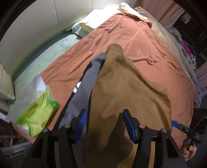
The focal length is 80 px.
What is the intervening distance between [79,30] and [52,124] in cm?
39.9

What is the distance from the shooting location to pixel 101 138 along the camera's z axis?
10.9 cm

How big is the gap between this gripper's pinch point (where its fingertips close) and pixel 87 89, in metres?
0.061

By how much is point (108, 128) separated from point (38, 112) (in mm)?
156

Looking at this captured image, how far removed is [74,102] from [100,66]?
4.15 inches

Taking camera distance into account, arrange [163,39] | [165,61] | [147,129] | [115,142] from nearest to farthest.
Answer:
[147,129] → [115,142] → [165,61] → [163,39]

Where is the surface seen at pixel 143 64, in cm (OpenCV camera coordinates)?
(19.3, -12.3, 33.9)

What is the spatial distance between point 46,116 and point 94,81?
13.7 cm

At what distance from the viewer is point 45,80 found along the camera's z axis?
0.196 meters

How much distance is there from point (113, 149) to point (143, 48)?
0.420 m

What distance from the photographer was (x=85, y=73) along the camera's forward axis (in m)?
0.204

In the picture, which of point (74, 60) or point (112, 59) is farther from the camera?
point (74, 60)

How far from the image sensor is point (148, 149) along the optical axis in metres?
0.042

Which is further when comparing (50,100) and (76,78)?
(76,78)

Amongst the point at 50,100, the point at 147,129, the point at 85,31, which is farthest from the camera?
the point at 85,31

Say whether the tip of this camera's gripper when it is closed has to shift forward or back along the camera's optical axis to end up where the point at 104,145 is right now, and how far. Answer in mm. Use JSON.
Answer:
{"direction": "back", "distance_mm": 25}

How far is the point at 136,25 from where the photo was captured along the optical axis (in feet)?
1.040

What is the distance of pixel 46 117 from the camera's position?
0.139 meters

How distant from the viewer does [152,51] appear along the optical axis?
14.58 inches

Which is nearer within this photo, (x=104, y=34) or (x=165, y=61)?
(x=104, y=34)

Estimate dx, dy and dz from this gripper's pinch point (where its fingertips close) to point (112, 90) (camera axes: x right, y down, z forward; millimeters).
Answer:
(15, -34, 7)

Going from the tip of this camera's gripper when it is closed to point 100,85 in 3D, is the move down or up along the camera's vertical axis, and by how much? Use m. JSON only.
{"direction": "up", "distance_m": 0.042}

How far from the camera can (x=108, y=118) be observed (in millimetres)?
120

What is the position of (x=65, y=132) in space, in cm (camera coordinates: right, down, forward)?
(-3.6, 4.1, 6.2)

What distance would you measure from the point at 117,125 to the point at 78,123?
64 mm

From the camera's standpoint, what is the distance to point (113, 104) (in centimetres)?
12.9

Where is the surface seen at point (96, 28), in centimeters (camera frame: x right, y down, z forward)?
(-3.3, -26.6, 26.9)
